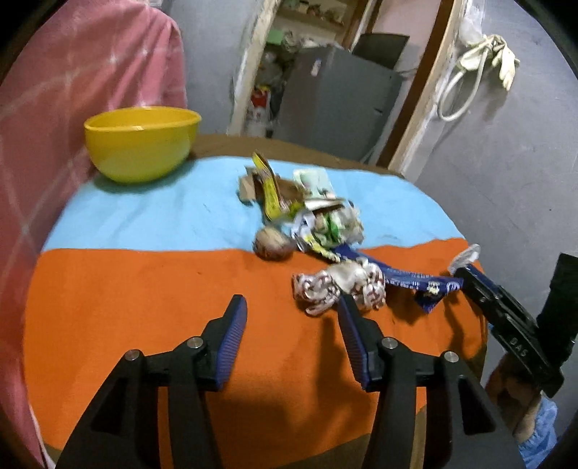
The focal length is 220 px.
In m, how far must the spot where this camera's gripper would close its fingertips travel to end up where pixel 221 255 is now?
0.059

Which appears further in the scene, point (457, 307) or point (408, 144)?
point (408, 144)

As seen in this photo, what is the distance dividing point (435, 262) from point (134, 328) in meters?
0.280

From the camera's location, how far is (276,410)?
0.089m

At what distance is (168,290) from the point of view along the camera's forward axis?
4.74 inches

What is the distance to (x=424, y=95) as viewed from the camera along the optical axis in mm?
651

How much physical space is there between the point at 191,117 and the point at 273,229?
18.3 cm

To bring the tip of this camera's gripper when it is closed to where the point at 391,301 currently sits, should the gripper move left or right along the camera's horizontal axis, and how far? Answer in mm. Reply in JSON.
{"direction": "right", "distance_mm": 78}

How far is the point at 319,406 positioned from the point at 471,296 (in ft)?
0.527

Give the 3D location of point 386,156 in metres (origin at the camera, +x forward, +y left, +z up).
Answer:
(0.925, -0.456, 0.412)

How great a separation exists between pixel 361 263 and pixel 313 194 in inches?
4.10

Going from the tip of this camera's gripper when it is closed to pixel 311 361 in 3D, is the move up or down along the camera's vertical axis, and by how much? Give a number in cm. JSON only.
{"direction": "down", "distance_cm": 3.3}

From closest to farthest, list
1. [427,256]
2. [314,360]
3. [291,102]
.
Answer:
[314,360] < [427,256] < [291,102]

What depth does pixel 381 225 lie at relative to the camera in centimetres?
25.1

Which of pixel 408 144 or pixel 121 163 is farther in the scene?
pixel 408 144

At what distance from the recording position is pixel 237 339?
0.319 feet

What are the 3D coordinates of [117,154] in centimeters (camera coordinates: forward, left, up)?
(13.9, 15.3, 7.9)

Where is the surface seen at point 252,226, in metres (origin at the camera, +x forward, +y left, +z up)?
(0.191, 0.033, 0.014)

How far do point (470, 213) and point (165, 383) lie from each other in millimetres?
960

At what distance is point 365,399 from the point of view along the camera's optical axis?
0.335 feet

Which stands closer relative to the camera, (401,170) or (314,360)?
(314,360)

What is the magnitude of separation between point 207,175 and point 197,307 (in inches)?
6.22

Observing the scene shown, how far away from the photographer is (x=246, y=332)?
118mm

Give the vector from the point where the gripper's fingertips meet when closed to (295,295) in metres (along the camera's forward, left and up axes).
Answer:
(0.008, -0.004, 0.001)

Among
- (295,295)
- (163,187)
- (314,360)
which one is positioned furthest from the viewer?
(163,187)

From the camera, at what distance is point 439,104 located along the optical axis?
56.6 cm

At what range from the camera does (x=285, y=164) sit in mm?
280
